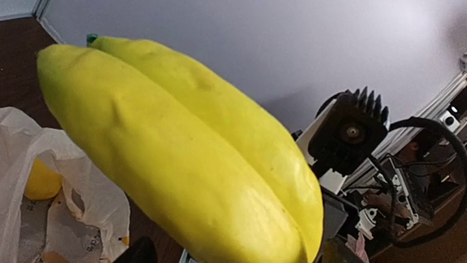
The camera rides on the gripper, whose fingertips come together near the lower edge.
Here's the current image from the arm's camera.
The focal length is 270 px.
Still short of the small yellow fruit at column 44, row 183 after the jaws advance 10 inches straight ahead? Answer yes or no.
No

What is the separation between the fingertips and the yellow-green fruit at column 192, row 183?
1.7 inches in a straight line.

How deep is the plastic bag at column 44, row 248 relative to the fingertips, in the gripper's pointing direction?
Around 4.5 inches forward.

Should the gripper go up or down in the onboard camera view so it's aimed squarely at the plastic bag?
Down, as the camera sees it.

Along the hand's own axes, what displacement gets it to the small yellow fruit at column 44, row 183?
Go 11.0 inches left, 5.5 inches down and 7.2 inches forward.

